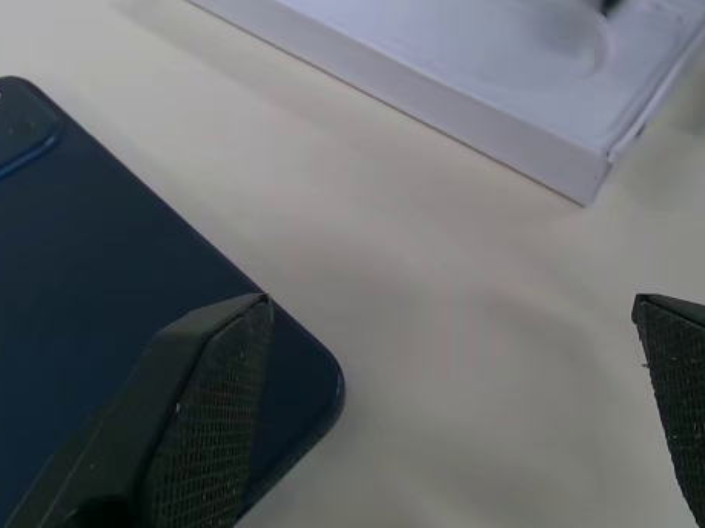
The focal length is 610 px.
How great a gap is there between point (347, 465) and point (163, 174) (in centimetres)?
10.4

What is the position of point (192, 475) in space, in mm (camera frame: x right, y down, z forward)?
(-18, 24, 69)

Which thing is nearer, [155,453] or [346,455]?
[155,453]

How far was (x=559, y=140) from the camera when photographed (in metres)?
0.163

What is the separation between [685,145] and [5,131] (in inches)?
8.07

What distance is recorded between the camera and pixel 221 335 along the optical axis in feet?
0.263

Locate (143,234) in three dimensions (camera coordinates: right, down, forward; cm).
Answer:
(-5.4, -0.8, 16.1)

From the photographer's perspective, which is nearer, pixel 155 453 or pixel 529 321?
pixel 155 453

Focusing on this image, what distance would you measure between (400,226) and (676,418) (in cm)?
9.5

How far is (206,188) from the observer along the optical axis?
179 mm

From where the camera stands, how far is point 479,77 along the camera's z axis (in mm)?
188

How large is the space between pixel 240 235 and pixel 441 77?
0.248 feet

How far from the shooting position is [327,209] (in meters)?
0.172

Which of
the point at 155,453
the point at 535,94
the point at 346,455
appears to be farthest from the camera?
the point at 535,94

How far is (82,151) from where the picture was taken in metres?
0.178

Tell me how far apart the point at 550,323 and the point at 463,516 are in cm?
5.4

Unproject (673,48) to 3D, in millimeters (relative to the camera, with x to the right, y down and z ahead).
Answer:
(106, -71, 191)

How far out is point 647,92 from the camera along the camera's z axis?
18.1cm

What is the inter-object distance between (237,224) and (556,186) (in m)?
0.091

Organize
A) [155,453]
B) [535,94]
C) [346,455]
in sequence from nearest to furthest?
[155,453] < [346,455] < [535,94]

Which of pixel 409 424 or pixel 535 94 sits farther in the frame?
pixel 535 94

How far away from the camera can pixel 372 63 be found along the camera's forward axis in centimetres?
19.3

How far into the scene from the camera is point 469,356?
5.67 inches
